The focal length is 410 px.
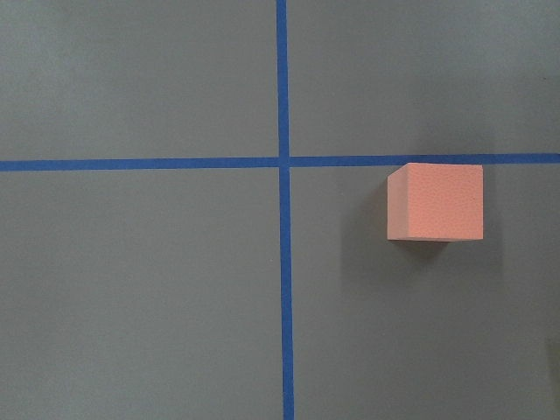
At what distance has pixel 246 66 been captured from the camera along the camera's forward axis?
39.7 centimetres

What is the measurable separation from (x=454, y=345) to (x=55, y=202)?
1.309 ft

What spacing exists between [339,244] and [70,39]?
1.087ft

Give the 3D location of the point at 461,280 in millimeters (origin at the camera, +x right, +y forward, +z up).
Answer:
(171, 382, -65)

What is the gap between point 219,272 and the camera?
0.382 m

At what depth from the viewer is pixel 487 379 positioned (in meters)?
0.375

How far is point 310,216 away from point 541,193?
0.223 m

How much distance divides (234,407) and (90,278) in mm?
179

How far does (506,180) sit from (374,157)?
129mm

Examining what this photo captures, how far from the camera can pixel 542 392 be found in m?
0.374

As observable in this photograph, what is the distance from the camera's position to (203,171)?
389mm

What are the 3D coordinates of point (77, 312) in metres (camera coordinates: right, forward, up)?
(-0.189, 0.379, -0.094)

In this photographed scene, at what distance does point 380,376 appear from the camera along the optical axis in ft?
1.232

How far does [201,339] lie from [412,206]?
22.3cm

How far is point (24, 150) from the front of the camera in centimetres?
39.0

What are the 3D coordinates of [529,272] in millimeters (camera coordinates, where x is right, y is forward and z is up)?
(236, 383, -58)

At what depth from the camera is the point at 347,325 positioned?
1.243 feet

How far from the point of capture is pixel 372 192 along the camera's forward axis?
388 millimetres
